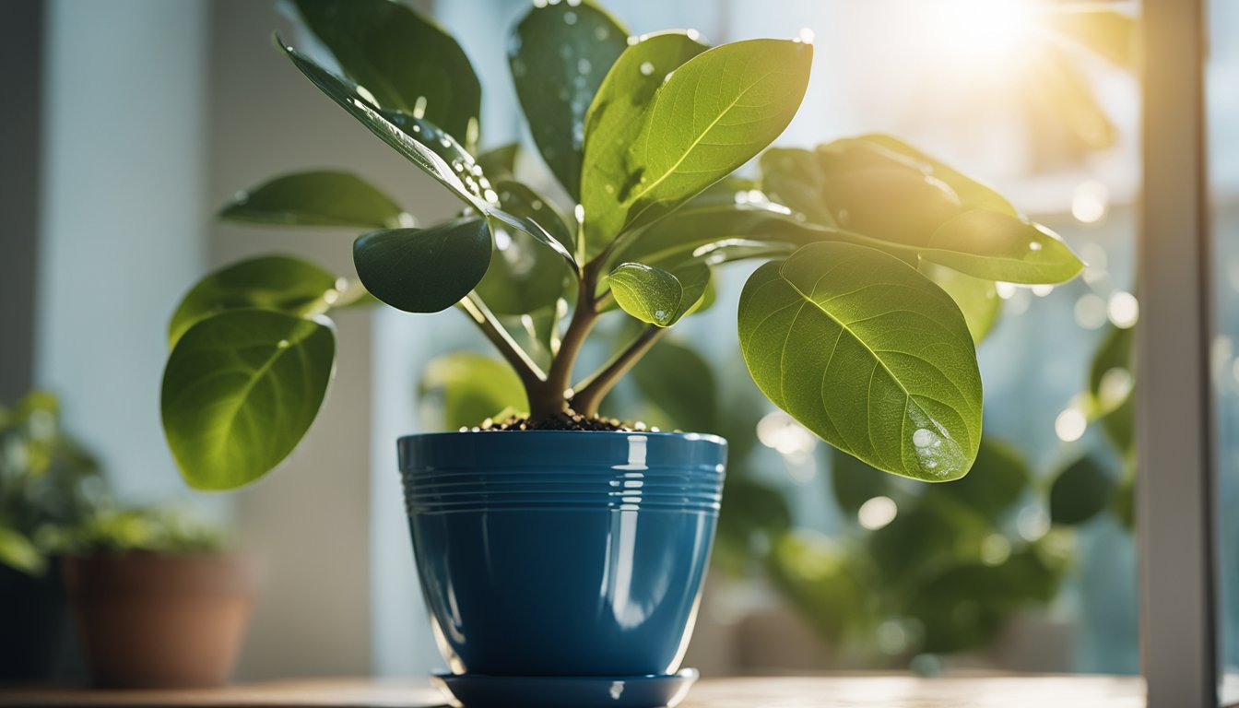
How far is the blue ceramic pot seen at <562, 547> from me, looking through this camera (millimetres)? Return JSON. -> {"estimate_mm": 725}
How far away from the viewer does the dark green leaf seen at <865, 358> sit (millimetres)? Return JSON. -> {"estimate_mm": 697}
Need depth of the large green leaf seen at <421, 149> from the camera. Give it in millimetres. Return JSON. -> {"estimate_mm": 659}
